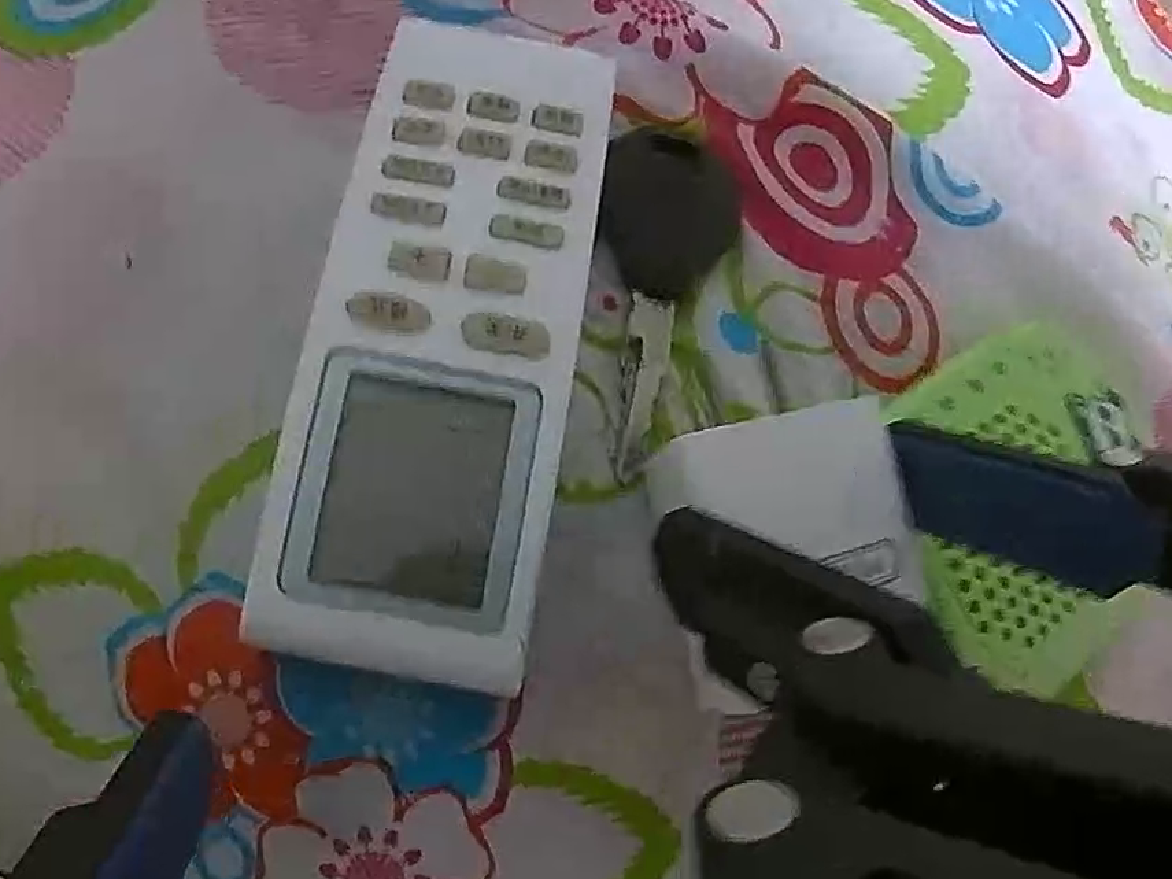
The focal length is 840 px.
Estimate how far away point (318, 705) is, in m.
0.140
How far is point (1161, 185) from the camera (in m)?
0.182
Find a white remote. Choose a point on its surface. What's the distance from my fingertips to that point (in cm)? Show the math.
Where the fingertips would meet: at (468, 721), depth ≈ 13.1 cm
White remote: at (428, 407), depth ≈ 13.2 cm
Ahead = object depth - fingertip depth = 13.2 - 13.1 = 0.1 cm
Right of the fingertips ≈ -0.6 cm
Down from the fingertips ≈ -5.0 cm
Total distance = √(ahead² + right² + down²) = √(0.1² + (-0.6)² + (-5.0)²) = 5.0 cm
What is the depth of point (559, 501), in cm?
15.0
